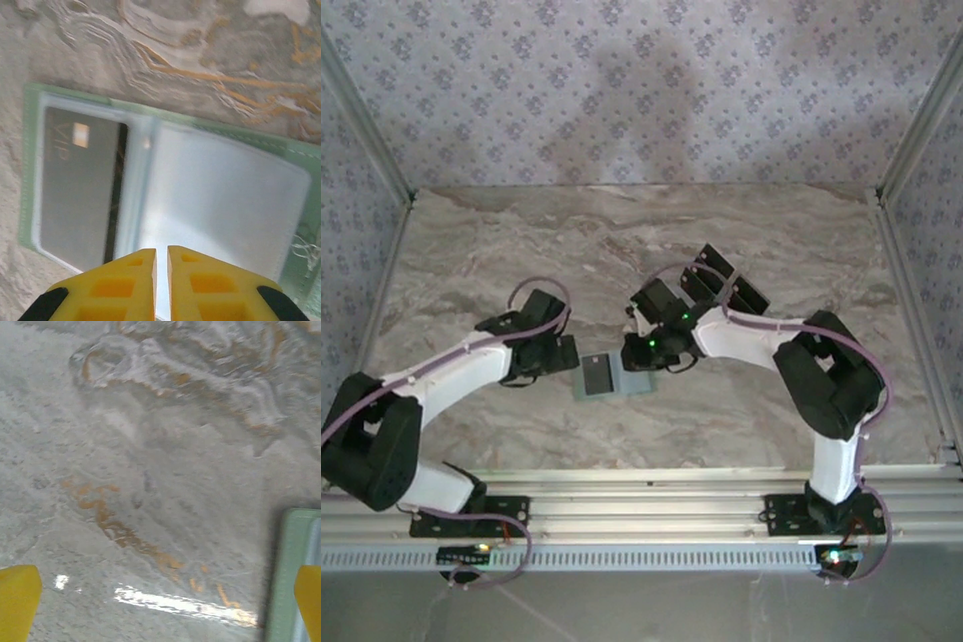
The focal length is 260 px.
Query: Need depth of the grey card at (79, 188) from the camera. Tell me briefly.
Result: Approximately 0.148 m.
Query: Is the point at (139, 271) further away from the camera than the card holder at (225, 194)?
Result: no
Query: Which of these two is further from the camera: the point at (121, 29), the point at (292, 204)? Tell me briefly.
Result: The farther one is the point at (121, 29).
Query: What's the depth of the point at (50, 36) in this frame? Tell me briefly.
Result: About 0.141 m.
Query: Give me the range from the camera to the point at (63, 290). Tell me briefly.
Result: Maybe 0.063 m.
